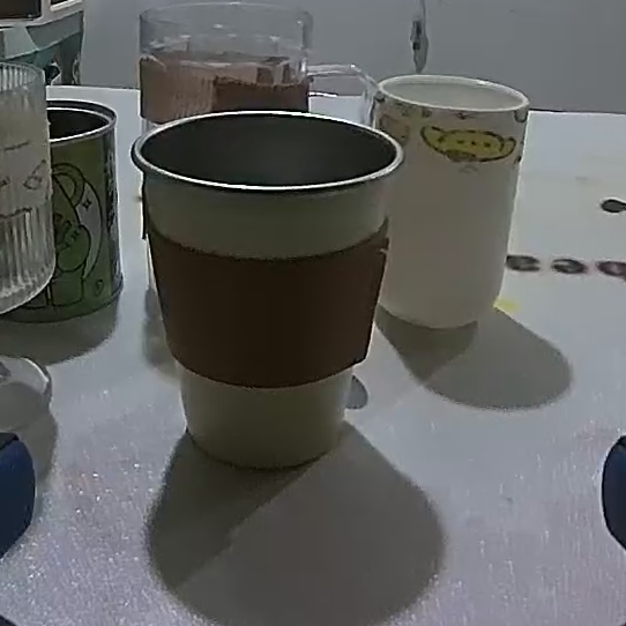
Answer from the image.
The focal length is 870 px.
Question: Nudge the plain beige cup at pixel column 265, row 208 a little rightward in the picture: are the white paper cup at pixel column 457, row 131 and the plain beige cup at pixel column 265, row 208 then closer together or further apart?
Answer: closer together

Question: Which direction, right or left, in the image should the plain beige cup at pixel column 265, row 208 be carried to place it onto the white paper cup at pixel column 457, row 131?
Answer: right

